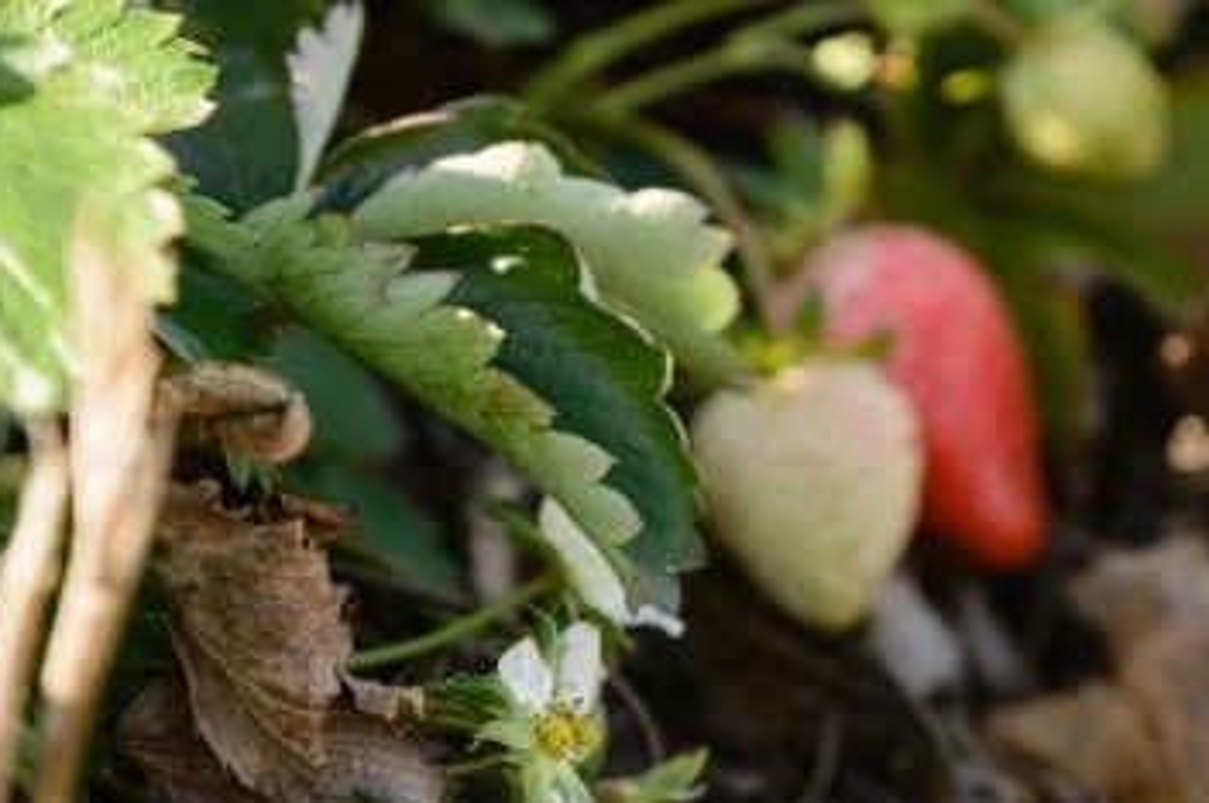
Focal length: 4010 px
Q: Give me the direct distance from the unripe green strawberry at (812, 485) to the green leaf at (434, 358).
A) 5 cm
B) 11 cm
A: B) 11 cm
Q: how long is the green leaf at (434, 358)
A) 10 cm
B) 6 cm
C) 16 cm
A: B) 6 cm
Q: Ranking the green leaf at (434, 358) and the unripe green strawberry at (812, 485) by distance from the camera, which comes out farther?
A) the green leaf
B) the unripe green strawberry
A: B) the unripe green strawberry
